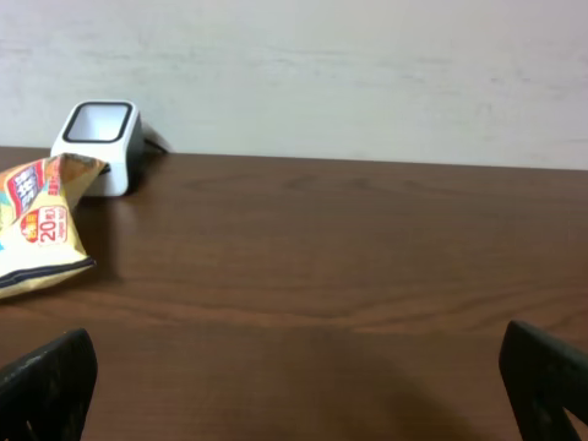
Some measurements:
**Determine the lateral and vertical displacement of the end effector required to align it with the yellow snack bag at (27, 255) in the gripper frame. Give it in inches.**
left 8.1 inches and down 3.2 inches

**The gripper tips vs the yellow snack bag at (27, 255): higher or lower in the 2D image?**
lower

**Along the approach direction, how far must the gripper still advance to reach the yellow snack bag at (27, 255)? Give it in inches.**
7.5 inches

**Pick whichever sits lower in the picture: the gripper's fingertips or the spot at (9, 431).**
the spot at (9, 431)

